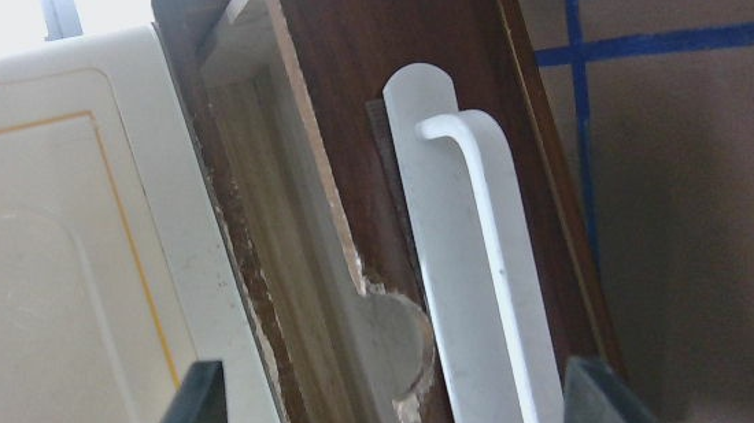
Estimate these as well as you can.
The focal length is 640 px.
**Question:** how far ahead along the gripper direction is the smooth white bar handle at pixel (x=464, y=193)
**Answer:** About 0.074 metres.

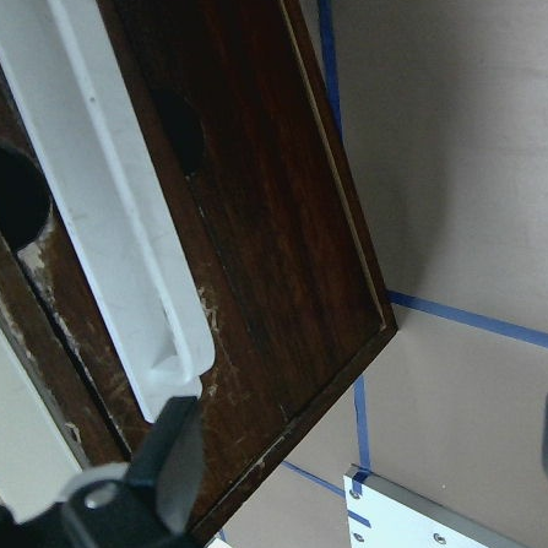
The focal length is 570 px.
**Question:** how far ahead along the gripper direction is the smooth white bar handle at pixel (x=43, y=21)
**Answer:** About 0.048 metres.

